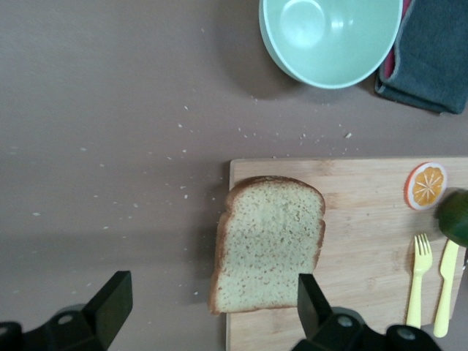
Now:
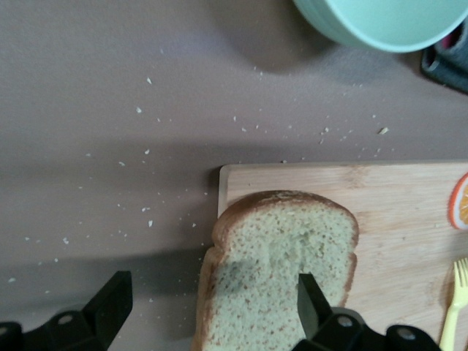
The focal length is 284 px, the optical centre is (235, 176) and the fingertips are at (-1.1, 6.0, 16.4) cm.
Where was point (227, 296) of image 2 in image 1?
[234, 242]
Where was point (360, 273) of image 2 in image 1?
[333, 238]
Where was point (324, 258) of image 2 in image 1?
[300, 221]
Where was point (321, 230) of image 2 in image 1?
[296, 202]
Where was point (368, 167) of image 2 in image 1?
[334, 160]
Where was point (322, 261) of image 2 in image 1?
[298, 223]
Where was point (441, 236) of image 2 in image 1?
[400, 214]
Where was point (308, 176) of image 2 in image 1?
[289, 166]
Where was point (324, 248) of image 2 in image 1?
[299, 215]
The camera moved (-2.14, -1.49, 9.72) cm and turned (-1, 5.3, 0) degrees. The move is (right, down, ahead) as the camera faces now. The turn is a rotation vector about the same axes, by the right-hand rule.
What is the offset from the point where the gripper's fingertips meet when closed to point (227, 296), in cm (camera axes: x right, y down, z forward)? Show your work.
In image 1: (234, 242)
Lens distortion: small
With the camera's turn undone = (234, 242) rotated by (1, -5.3, 0) degrees = (208, 237)
Disparity in y = 237 - 296 = -59 px
Pixels from centre = 237 - 176 = 61 px
Depth = (focal length * move down - pixels from centre * move ahead) / disparity = (284 * (-1.49) - 61 * 9.72) / (-59) = (-423.16 - 592.92) / (-59) = -1016.08 / (-59) = 17.2 cm
Right of the camera = (x - centre x) * depth / focal length = (227 - 235) * 17.2 / 284 = -0.5 cm
Down from the camera = (y - centre y) * depth / focal length = (296 - 176) * 17.2 / 284 = 7.3 cm
Offset = (right, down, depth) - fingertips = (-0.5, 7.3, 17.2) - (-1.1, 6.0, 16.4) = (0.6, 1.3, 0.8) cm
Would the fingertips close on that exact spot? maybe
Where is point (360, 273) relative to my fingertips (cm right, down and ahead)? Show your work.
In image 1: (333, 238)
Lens distortion: small
With the camera's turn undone = (333, 238) rotated by (1, -5.3, 0) degrees = (304, 231)
Disparity in x = 304 - 360 = -56 px
Pixels from centre = 304 - 235 = 69 px
Depth = (focal length * move right - pixels from centre * move ahead) / disparity = (284 * (-2.14) - 69 * 9.72) / (-56) = (-607.76 - 670.68) / (-56) = -1278.44 / (-56) = 22.8 cm
Right of the camera = (x - centre x) * depth / focal length = (360 - 235) * 22.8 / 284 = 10.0 cm
Down from the camera = (y - centre y) * depth / focal length = (273 - 176) * 22.8 / 284 = 7.8 cm
Offset = (right, down, depth) - fingertips = (10.0, 7.8, 22.8) - (-1.1, 6.0, 16.4) = (11.1, 1.8, 6.4) cm
Would the fingertips close on that exact spot? no
